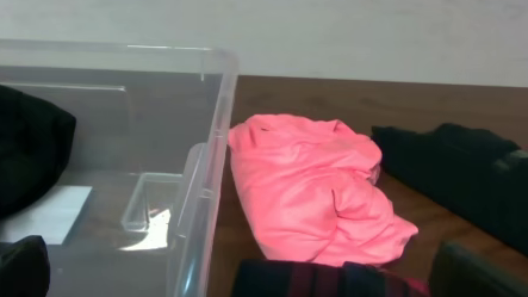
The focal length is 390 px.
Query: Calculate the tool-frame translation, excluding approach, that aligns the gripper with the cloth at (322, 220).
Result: 0.062m right and 0.112m down
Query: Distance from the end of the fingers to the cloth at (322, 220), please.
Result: 0.208m
